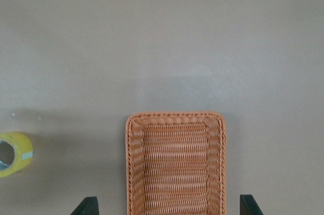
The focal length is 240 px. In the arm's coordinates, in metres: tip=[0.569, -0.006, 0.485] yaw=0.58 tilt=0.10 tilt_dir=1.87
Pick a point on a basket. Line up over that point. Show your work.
Basket: at (175, 115)
Going straight down, the gripper lands at: (175, 131)
Offset right in the image ≈ 0.000 m
Offset up in the image ≈ 0.044 m
Image right, in the arm's axes = (cos(yaw), sin(yaw)) = (cos(0.58), sin(0.58)) = (0.836, 0.548)
Image up, in the arm's axes = (-sin(yaw), cos(yaw)) = (-0.548, 0.836)
Move = offset right · image right + offset up · image up = 0.000 · (0.836, 0.548) + 0.044 · (-0.548, 0.836) = (-0.024, 0.037) m
Goal = tip + move = (0.569, -0.006) + (-0.024, 0.037) = (0.545, 0.031) m
Length of the move = √((-0.024)² + 0.037²) = 0.044 m
Lined up to begin with (within 0.02 m)? 0.044 ≥ 0.02, so no
